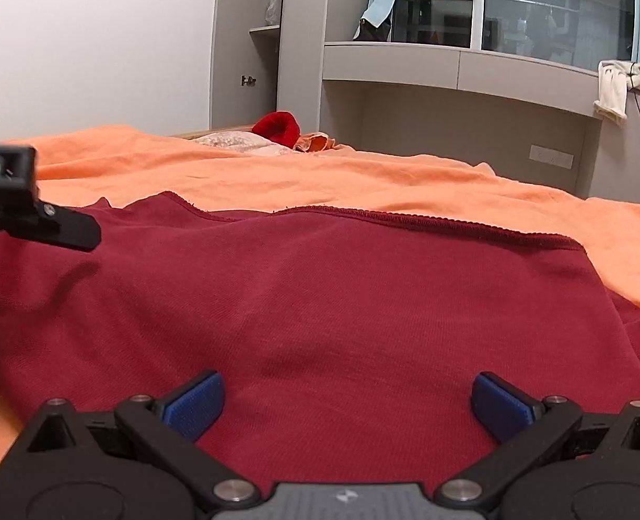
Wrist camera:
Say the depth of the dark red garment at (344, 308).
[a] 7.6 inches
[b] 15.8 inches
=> a
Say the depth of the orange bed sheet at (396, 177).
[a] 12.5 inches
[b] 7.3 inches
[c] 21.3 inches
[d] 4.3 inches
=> c
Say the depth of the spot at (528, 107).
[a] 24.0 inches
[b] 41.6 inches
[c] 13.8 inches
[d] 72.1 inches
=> d
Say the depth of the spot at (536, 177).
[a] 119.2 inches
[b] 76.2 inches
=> b
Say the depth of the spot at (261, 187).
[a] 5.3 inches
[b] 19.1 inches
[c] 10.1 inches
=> b
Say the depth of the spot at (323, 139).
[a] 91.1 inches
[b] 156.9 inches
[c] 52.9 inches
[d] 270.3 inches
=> c
